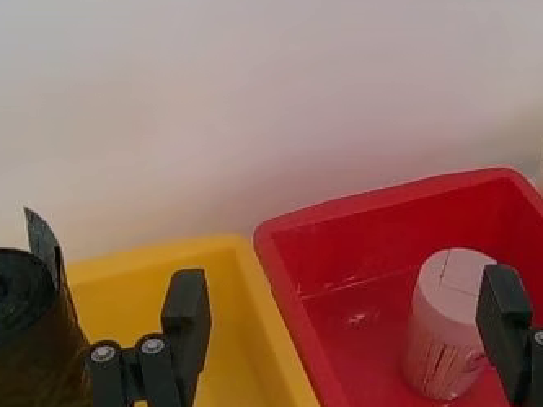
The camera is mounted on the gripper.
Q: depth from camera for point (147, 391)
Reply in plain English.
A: Along the camera's viewing axis, point (147, 391) is 0.141m out.
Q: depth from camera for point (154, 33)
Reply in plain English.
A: Along the camera's viewing axis, point (154, 33) is 0.345m out.
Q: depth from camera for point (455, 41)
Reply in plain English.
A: Along the camera's viewing axis, point (455, 41) is 0.407m out.
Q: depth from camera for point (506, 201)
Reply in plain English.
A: Along the camera's viewing axis, point (506, 201) is 0.425m out.
